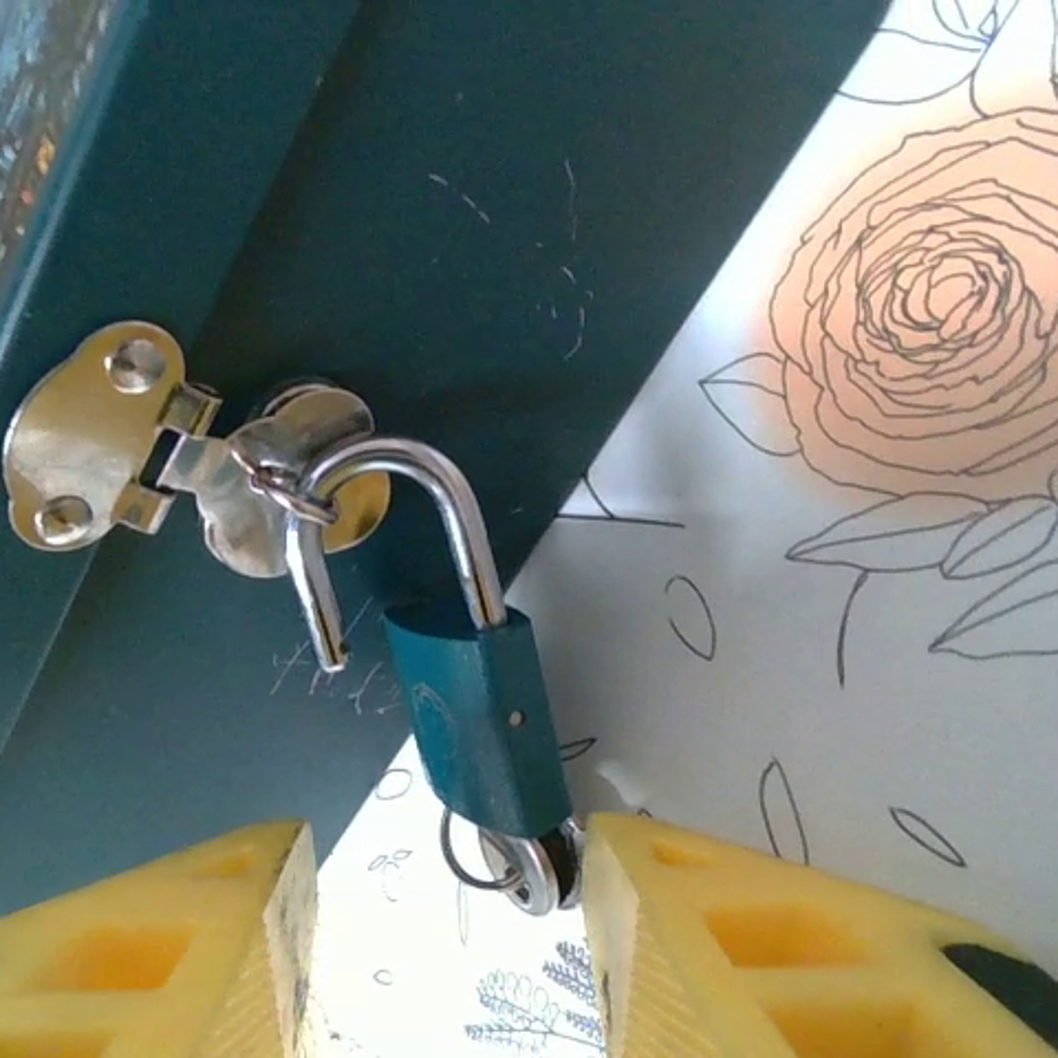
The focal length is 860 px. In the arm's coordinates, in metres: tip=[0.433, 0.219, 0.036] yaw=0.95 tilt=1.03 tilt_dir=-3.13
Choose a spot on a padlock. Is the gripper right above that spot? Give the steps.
Padlock: pixel (474, 710)
Spot straight below the gripper: (507, 853)
Error right in the image ≈ 0.004 m
Error up in the image ≈ 0.015 m
Image right, in the arm's axes = (cos(yaw), sin(yaw)) = (cos(0.95), sin(0.95)) = (0.582, 0.813)
Image up, in the arm's axes = (-sin(yaw), cos(yaw)) = (-0.813, 0.582)
Move = error right × image right + error up × image up = 0.004 × (0.582, 0.813) + 0.015 × (-0.813, 0.582) = (-0.010, 0.012) m
Goal = tip + move = (0.433, 0.219) + (-0.010, 0.012) = (0.423, 0.231) m
Distance to move = √((-0.010)² + 0.012²) = 0.016 m
Lined up (within 0.02 m)? 0.016 < 0.02, so yes
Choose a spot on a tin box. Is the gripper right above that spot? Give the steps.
Tin box: pixel (655, 201)
Spot straight below the gripper: (507, 853)
Error right in the image ≈ 0.032 m
Error up in the image ≈ 0.069 m
Image right, in the arm's axes = (cos(yaw), sin(yaw)) = (cos(0.95), sin(0.95)) = (0.582, 0.813)
Image up, in the arm's axes = (-sin(yaw), cos(yaw)) = (-0.813, 0.582)
Move = error right × image right + error up × image up = 0.032 × (0.582, 0.813) + 0.069 × (-0.813, 0.582) = (-0.037, 0.066) m
Goal = tip + move = (0.433, 0.219) + (-0.037, 0.066) = (0.396, 0.285) m
Distance to move = √((-0.037)² + 0.066²) = 0.076 m
Lined up (within 0.02 m)? 0.076 ≥ 0.02, so no
